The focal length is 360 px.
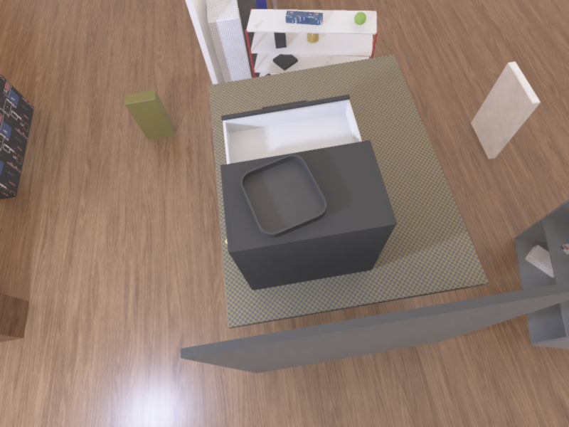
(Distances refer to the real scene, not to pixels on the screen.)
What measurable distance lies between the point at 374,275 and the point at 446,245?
30.0 centimetres

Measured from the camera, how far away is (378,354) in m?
1.846

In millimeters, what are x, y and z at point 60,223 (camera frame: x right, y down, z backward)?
(-1455, 67, -2306)

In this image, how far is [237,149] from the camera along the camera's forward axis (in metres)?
1.173

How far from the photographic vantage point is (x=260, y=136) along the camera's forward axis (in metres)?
1.189

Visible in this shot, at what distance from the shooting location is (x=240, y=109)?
1.694 meters

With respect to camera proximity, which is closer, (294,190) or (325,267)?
(294,190)

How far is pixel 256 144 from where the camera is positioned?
117.5 centimetres

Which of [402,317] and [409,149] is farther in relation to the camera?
[409,149]

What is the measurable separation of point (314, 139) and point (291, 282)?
0.512 meters

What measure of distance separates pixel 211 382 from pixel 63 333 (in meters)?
0.902

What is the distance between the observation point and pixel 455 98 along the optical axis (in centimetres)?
253.3

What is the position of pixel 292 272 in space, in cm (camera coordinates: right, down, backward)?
(2.7, 19.9, -118.9)

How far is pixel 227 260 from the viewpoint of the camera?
1.371 m

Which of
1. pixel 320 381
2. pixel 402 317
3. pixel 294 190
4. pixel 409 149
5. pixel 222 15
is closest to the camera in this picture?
pixel 402 317

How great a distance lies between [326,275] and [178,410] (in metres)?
1.147

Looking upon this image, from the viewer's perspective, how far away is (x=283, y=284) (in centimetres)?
130.1

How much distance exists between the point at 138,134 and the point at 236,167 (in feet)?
6.046

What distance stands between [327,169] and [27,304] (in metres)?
2.039

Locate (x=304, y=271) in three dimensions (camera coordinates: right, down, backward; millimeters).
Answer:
(68, 195, -1196)

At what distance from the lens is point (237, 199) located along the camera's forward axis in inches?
39.37

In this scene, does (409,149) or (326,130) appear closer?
(326,130)

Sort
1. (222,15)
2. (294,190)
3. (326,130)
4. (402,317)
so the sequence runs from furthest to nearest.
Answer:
(222,15) > (326,130) > (294,190) > (402,317)
